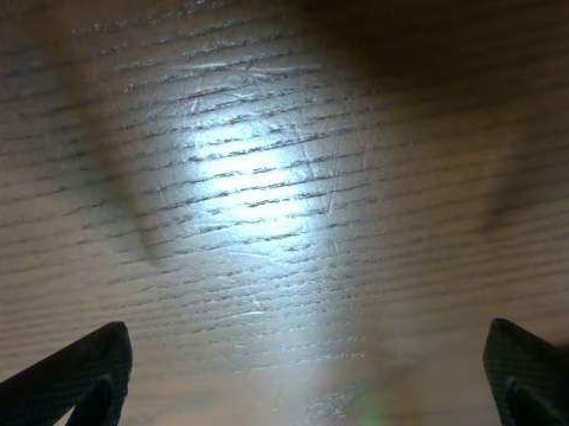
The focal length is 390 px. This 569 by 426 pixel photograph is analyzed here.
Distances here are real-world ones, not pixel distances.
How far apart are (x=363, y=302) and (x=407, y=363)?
44mm

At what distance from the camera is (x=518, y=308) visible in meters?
0.13

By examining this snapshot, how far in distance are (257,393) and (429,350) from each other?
71mm

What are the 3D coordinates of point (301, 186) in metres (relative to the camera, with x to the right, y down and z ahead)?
(0.004, -0.007, 0.095)

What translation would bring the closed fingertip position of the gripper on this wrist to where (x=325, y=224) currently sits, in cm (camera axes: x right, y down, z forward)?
(0.6, -3.1, 0.8)

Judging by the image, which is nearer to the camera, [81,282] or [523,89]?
[523,89]

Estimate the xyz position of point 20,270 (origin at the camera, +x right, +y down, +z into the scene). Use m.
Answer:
(-0.074, 0.016, 0.111)

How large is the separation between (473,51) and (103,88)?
0.07 metres

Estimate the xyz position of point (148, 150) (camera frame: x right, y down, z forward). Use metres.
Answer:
(-0.030, -0.014, 0.088)

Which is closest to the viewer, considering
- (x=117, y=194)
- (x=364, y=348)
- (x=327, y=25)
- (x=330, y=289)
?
(x=327, y=25)

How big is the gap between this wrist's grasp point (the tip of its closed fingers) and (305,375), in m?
0.06

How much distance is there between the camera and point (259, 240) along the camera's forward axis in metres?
0.11

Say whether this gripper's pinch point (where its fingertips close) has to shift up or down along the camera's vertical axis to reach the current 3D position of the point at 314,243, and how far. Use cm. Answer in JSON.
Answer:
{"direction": "up", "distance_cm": 2.6}

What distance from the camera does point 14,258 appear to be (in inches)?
4.25

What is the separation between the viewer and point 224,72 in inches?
3.05

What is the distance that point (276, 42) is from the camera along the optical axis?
0.243 ft

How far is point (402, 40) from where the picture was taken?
0.242ft

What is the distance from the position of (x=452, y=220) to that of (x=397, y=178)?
2.2 centimetres

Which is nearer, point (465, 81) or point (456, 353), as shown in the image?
point (465, 81)

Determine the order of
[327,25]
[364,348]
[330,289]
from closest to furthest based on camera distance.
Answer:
[327,25] → [330,289] → [364,348]

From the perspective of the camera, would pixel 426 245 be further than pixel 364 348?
No

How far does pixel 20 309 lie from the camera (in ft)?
0.40

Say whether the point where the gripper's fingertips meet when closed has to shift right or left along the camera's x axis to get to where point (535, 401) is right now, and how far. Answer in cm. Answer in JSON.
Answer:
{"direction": "right", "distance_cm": 4.8}

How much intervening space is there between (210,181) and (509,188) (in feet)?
0.25

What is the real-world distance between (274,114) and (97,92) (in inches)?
1.42

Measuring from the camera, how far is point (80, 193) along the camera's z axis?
0.10m

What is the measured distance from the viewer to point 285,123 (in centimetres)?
8.5
